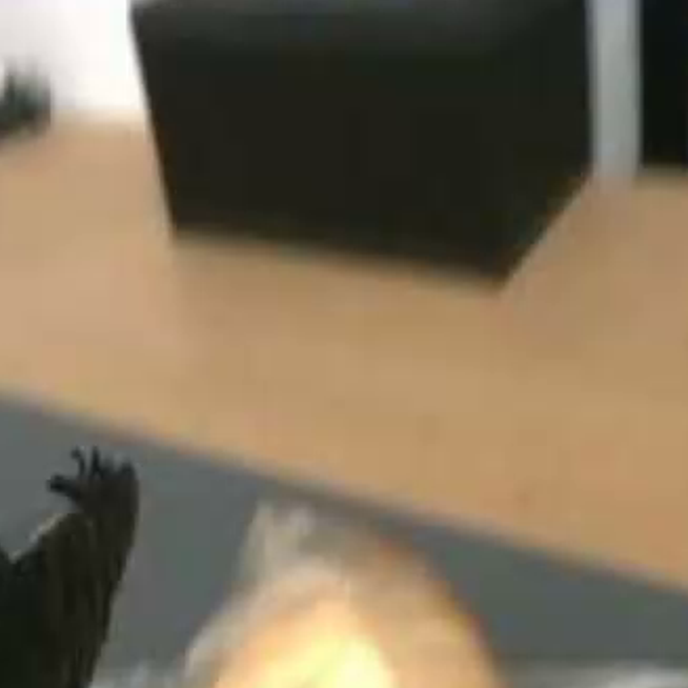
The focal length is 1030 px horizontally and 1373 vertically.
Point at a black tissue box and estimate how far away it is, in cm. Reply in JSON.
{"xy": [413, 125], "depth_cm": 43.1}
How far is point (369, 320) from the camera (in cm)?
39.7
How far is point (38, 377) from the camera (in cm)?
39.6
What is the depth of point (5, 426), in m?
0.37
